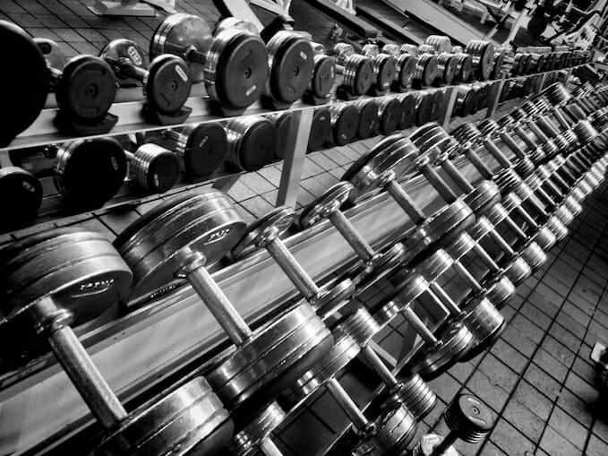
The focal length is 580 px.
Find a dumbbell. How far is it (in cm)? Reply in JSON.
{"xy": [189, 259], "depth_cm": 92.8}
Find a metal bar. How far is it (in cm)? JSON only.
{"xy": [295, 157], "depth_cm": 154.3}
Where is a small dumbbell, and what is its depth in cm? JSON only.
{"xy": [152, 79], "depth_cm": 108.6}
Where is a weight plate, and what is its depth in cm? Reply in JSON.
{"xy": [177, 236], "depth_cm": 87.3}
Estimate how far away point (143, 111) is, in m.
1.110
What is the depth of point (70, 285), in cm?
75.6
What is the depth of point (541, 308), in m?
2.039
